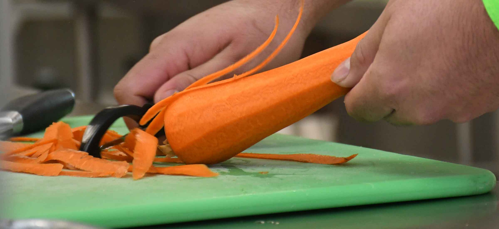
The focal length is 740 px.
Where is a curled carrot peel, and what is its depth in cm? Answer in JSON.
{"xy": [209, 78], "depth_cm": 54.8}
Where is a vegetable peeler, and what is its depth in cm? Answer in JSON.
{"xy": [105, 125], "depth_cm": 53.2}
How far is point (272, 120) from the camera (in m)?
0.521
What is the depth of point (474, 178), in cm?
47.7
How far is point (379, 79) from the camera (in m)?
0.480
